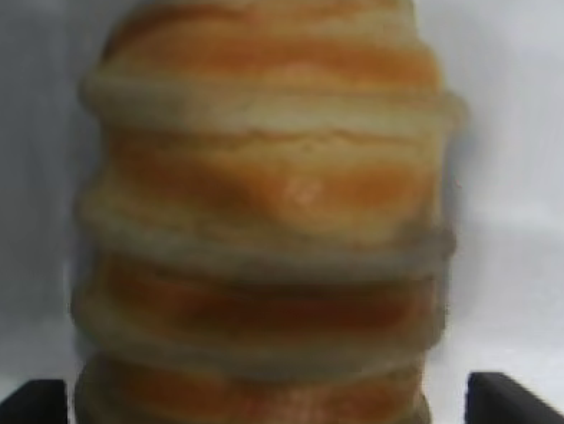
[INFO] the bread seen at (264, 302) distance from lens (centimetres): 10.0
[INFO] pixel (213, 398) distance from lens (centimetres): 10.1
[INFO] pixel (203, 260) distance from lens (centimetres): 9.9
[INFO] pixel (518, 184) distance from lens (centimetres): 14.2
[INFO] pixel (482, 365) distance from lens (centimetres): 14.8
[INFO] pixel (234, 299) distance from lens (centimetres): 10.0
